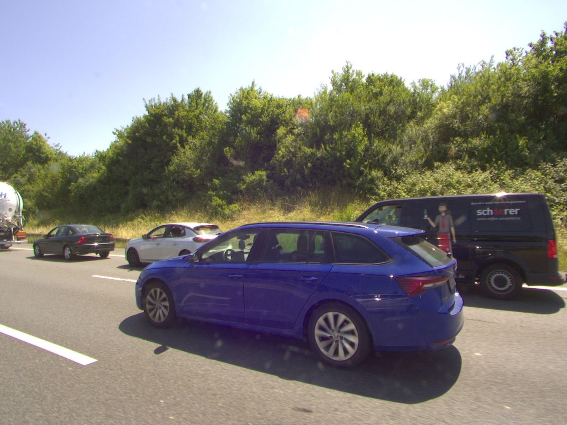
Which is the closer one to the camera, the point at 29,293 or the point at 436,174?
the point at 29,293

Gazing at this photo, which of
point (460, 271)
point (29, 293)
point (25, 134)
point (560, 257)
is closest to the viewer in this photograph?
point (460, 271)

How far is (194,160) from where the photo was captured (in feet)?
95.3

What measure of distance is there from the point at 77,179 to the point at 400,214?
40.4 meters

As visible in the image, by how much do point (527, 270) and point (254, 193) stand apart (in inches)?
767

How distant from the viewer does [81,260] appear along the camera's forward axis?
13610 millimetres

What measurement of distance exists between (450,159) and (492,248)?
1578 centimetres

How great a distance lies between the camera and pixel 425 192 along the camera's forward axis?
17.6 metres

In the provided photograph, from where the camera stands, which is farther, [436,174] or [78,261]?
[436,174]

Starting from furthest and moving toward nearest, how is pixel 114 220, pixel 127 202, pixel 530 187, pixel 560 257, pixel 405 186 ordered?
pixel 127 202
pixel 114 220
pixel 405 186
pixel 530 187
pixel 560 257

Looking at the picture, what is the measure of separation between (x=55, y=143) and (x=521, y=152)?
6039cm

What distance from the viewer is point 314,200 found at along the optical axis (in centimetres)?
2121

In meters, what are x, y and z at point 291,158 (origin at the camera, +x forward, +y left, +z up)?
(24.97, -0.54, 3.73)

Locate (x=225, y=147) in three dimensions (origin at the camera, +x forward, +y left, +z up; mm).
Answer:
(29609, 4974, 5333)

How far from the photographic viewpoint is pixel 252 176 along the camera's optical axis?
2565cm

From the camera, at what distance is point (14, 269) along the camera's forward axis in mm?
10865

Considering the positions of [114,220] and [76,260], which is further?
[114,220]

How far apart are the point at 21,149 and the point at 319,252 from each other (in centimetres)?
5695

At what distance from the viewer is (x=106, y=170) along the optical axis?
116ft

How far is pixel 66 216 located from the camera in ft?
119

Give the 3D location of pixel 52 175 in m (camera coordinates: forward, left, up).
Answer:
(41.23, 28.03, 4.31)

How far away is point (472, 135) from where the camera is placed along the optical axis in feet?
68.1

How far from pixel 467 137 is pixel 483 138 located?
8.25 ft
